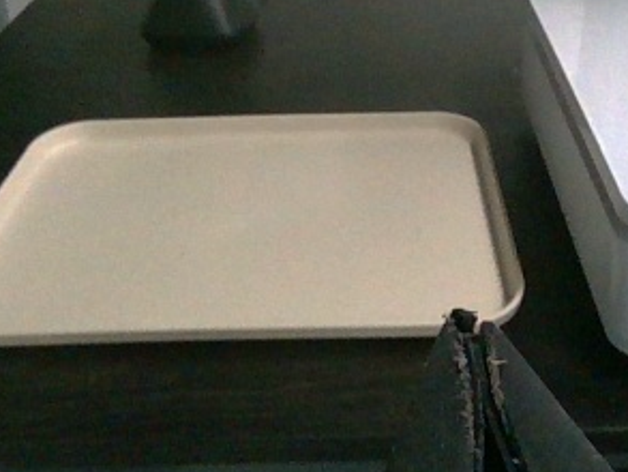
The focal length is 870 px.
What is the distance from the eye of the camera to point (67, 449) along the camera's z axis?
0.387 metres

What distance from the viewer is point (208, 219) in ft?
1.690

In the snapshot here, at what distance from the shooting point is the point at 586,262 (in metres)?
0.412

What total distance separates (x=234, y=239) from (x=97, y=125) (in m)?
0.170

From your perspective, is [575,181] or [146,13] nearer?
[575,181]

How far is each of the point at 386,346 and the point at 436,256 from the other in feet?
0.234

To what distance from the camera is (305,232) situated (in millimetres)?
495

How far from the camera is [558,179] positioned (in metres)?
0.470

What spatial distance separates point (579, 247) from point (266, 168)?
0.216 metres

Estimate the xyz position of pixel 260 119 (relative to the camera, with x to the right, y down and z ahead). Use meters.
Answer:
(-0.036, -0.082, 0.600)

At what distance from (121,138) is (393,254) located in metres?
0.234

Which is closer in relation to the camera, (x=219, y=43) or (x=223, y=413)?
(x=223, y=413)

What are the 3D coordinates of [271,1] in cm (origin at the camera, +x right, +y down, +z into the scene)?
(-4.1, -22.7, 82.7)

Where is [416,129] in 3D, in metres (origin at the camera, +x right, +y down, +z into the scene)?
(0.070, -0.072, 0.580)

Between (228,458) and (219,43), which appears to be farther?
(219,43)

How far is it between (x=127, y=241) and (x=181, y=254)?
36 millimetres

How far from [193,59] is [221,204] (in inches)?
9.21

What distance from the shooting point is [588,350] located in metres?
0.401

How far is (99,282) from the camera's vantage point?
0.474m

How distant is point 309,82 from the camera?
0.671m

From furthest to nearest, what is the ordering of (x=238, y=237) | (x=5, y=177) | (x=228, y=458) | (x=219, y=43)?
1. (x=219, y=43)
2. (x=5, y=177)
3. (x=238, y=237)
4. (x=228, y=458)

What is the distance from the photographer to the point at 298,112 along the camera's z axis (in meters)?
0.629

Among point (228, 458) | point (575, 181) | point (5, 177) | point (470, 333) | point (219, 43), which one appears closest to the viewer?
point (470, 333)
